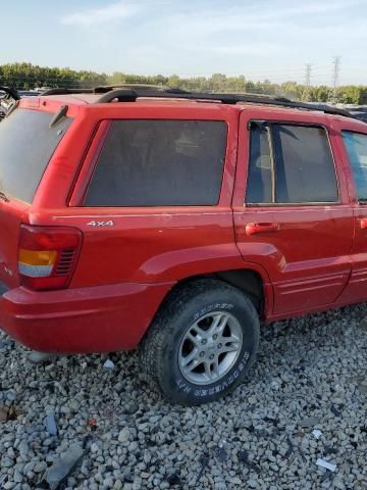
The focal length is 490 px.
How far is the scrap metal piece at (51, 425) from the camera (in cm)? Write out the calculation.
Endpoints: (48, 411), (53, 435)
Real size ≈ 14.9 cm
Size in the image = √((53 − 48)² + (435 − 411)²) = 25 px
Distance from the camera = focal length × real size ÷ size in the image = 490 × 14.9 ÷ 25 = 292.0 cm
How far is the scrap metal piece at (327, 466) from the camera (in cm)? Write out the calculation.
Endpoints: (316, 461), (337, 469)
Real size ≈ 12.7 cm
Size in the image = √((337 − 316)² + (469 − 461)²) = 22 px
Distance from the camera = focal length × real size ÷ size in the image = 490 × 12.7 ÷ 22 = 282.9 cm
